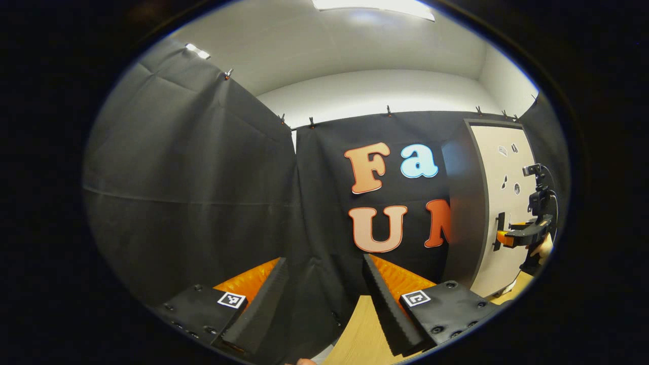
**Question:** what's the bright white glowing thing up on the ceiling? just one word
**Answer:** light

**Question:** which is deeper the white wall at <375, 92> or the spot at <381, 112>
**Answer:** white wall at <375, 92>

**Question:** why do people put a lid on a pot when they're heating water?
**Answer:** it keeps the heat in so the water boils faster.

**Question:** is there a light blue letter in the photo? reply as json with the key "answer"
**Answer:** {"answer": "yes"}

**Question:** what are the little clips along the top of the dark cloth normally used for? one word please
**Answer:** holding

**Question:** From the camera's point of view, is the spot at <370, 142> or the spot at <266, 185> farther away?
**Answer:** spot at <370, 142>

